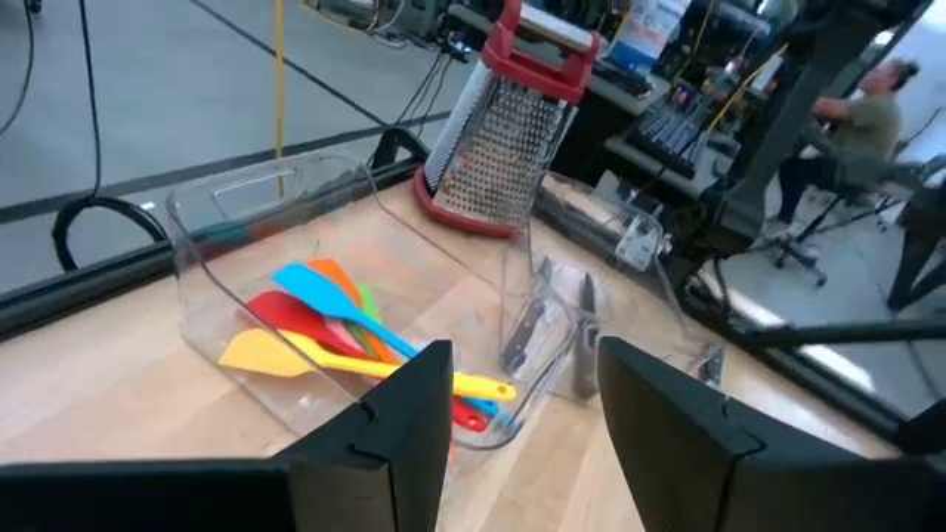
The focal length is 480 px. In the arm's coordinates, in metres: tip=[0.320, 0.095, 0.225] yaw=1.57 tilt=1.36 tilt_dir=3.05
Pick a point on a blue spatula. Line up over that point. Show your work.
Blue spatula: at (306, 285)
Where the gripper would land: below the picture
Error right in the picture ≈ -0.078 m
Error up in the picture ≈ 0.233 m
Picture right, in the arm's axes = (cos(yaw), sin(yaw)) = (cos(1.57), sin(1.57)) = (0.001, 1.000)
Picture up, in the arm's axes = (-sin(yaw), cos(yaw)) = (-1.000, 0.001)
Move = error right * picture right + error up * picture up = -0.078 * (0.001, 1.000) + 0.233 * (-1.000, 0.001) = (-0.233, -0.078) m
Goal = tip + move = (0.320, 0.095) + (-0.233, -0.078) = (0.087, 0.017) m
Length of the move = sqrt((-0.233)^2 + (-0.078)^2) = 0.246 m
Lined up before moving (within 0.02 m)? 0.246 >= 0.02, so no
